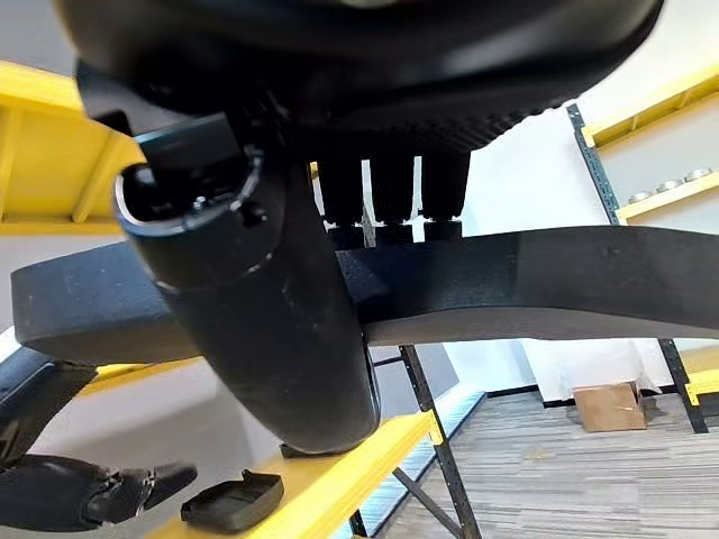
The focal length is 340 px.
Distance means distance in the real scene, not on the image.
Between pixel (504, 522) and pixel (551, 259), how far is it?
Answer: I get 66.2 in.
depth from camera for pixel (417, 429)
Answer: Depth: 31.0 in.
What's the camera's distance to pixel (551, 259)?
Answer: 3.3 in, roughly.
